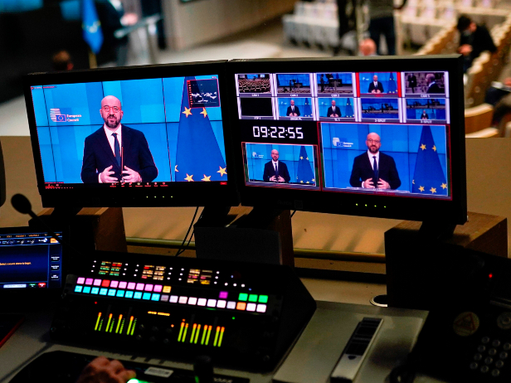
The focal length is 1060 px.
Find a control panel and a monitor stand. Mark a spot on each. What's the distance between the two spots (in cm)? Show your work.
Control panel: pixel (184, 309), depth ~ 204.2 cm
Monitor stand: pixel (245, 235), depth ~ 217.8 cm
Difference in the image plane ~ 19.4 cm
Depth difference = 217.8 - 204.2 = 13.6 cm
Distance = sqrt(difference in the image plane**2 + depth difference**2) = sqrt(19.4**2 + 13.6**2) = 23.7 cm
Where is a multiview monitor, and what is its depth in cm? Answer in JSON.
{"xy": [349, 134], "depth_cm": 203.7}
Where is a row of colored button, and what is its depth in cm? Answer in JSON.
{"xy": [171, 298], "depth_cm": 206.1}
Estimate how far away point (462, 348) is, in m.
1.837
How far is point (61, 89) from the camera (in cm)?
223.5
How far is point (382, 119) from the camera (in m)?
1.994
